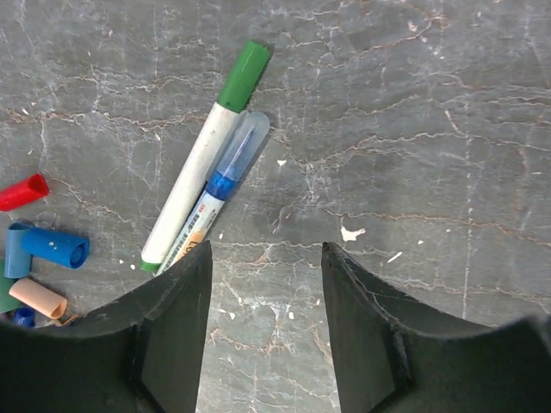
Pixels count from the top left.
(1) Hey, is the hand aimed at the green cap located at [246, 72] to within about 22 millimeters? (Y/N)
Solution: N.
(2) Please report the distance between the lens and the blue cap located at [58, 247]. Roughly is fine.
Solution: Around 195 millimeters.
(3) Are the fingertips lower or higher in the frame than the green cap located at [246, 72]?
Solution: Lower.
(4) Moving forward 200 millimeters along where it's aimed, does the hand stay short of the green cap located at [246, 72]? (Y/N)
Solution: N.
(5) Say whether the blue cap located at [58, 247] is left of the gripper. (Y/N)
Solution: Y.
